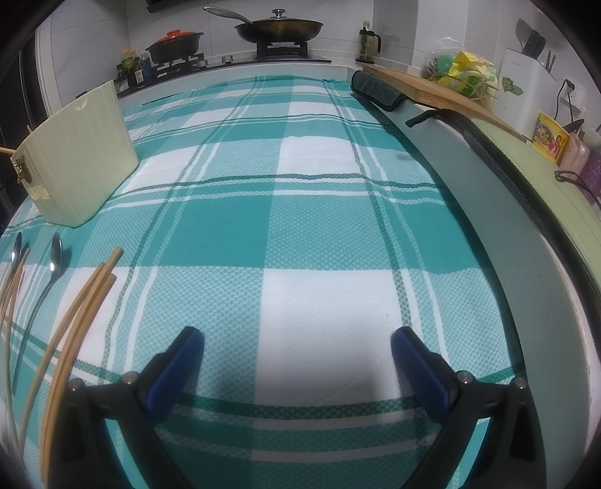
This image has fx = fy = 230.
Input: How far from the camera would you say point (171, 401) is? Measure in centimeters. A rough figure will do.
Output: Approx. 7 centimetres.
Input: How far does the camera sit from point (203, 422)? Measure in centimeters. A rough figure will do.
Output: Approx. 8 centimetres.
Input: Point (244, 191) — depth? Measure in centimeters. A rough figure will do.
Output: Approx. 18 centimetres.
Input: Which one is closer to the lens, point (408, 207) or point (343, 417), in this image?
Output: Point (343, 417).
